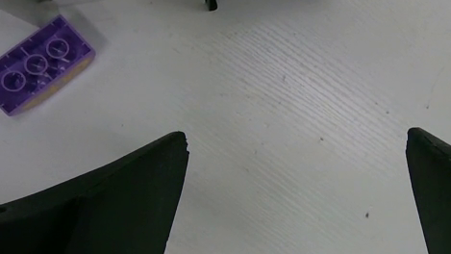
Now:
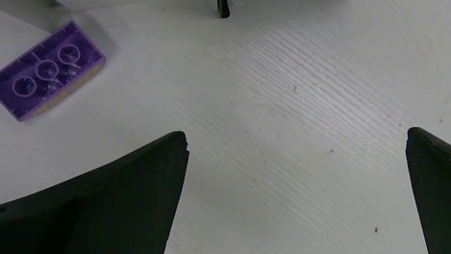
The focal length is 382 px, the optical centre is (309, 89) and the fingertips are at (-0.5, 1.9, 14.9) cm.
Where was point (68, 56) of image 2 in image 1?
[57, 50]
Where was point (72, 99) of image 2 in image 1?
[62, 94]
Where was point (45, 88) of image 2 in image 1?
[34, 82]
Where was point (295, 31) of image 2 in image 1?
[283, 22]
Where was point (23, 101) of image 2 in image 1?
[12, 96]
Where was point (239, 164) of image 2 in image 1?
[231, 154]
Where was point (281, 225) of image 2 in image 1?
[273, 213]
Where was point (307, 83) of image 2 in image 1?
[295, 73]
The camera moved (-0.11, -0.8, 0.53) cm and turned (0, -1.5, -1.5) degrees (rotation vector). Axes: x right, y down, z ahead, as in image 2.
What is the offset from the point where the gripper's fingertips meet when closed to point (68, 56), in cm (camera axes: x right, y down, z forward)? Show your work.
Match in image 1: (57, 50)
Lens distortion: small
Corrected for the turn = (57, 50) rotated by (0, 1.5, 1.5) degrees = (72, 44)
Disparity in y = 44 - 56 = -12 px
Pixels from centre = 44 - 89 = -45 px
Depth = (focal length × move down - pixels from centre × move ahead) / disparity = (382 × (-0.8) - (-45) × 0.53) / (-12) = (-305.6 - (-23.85)) / (-12) = -281.75 / (-12) = 23.5 cm
Right of the camera ≈ -15.0 cm
Down from the camera ≈ -2.1 cm
From the fingertips = (right, down, depth) - fingertips = (-15.0, -2.1, 23.5) - (-0.5, 1.9, 14.9) = (-14.5, -4.0, 8.6) cm
Between the fingers? no
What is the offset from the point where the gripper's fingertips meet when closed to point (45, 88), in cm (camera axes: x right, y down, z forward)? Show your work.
Match in image 1: (34, 82)
Lens distortion: small
Corrected for the turn = (34, 82) rotated by (0, 1.5, 1.5) degrees = (49, 75)
Disparity in y = 75 - 88 = -13 px
Pixels from centre = 75 - 89 = -14 px
Depth = (focal length × move down - pixels from centre × move ahead) / disparity = (382 × (-0.8) - (-14) × 0.53) / (-13) = (-305.6 - (-7.42)) / (-13) = -298.18 / (-13) = 22.9 cm
Right of the camera ≈ -16.1 cm
Down from the camera ≈ -0.1 cm
From the fingertips = (right, down, depth) - fingertips = (-16.1, -0.1, 22.9) - (-0.5, 1.9, 14.9) = (-15.6, -2.0, 8.0) cm
Between the fingers? no
